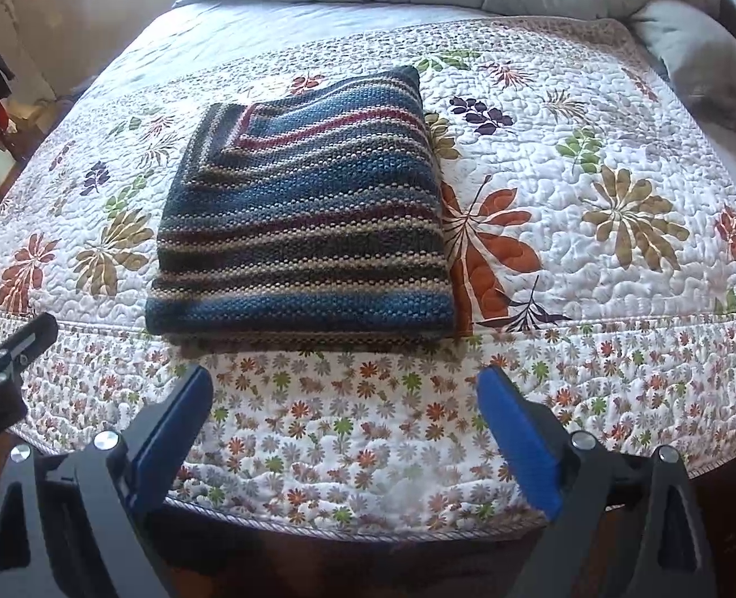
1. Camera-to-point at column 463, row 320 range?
27 centimetres.
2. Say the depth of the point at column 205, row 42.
73 centimetres.
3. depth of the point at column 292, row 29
66 centimetres.
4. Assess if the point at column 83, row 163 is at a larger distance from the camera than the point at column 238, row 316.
Yes.
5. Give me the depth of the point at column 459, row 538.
20 centimetres.
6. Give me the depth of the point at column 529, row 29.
48 centimetres.
